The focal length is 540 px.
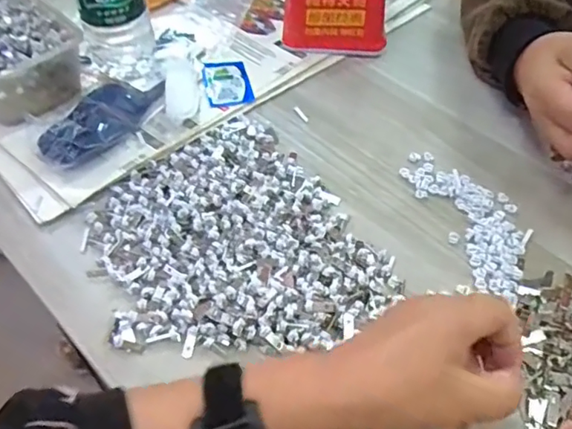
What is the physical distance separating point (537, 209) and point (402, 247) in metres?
0.130

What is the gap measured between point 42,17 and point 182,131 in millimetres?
170

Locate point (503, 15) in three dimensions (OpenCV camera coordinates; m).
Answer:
(0.205, -0.188, 0.508)

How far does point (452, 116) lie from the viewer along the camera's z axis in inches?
20.77

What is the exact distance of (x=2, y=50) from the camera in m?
0.465

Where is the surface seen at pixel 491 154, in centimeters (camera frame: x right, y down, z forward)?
(19.1, -5.6, 50.0)

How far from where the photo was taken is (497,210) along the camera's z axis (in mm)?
454

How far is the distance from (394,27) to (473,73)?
0.109 m

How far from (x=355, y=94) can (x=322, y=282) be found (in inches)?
9.08

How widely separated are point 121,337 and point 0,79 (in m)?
0.249

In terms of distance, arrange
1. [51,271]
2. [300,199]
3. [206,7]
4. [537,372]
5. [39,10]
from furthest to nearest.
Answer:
[206,7], [39,10], [300,199], [51,271], [537,372]

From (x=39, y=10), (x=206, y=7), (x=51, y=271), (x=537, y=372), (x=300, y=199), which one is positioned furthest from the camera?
(x=206, y=7)

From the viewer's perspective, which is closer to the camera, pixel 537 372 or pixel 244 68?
pixel 537 372

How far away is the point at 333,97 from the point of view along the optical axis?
0.540 meters

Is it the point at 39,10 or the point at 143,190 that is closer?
the point at 143,190

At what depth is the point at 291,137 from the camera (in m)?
0.502

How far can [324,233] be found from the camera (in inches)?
16.84

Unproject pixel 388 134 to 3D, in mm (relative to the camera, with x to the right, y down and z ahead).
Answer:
(97, -76, 510)

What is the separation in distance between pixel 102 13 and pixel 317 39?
0.216 m

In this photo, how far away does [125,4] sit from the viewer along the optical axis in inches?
18.75

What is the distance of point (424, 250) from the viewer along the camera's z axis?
430 mm

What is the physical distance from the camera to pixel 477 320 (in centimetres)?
28.8

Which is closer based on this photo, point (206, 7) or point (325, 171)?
point (325, 171)
